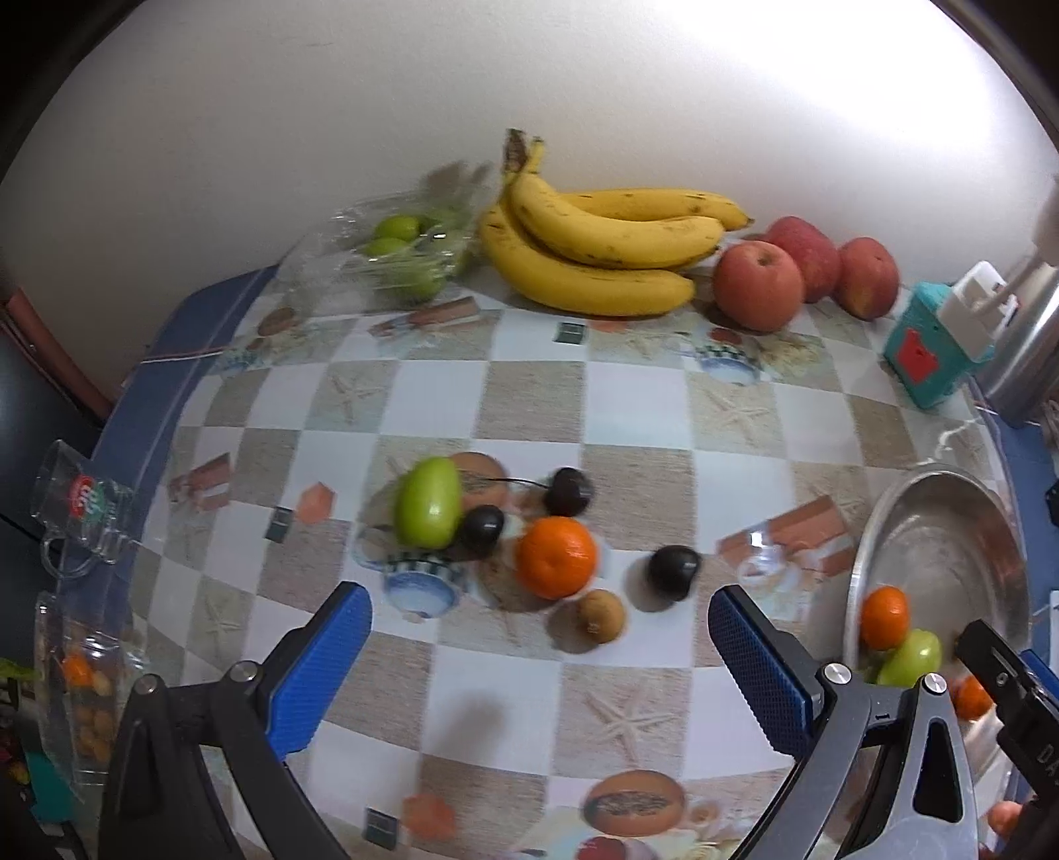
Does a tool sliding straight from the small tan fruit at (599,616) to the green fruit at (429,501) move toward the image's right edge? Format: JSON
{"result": "no"}
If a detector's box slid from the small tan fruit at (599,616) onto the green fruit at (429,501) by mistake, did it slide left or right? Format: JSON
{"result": "left"}
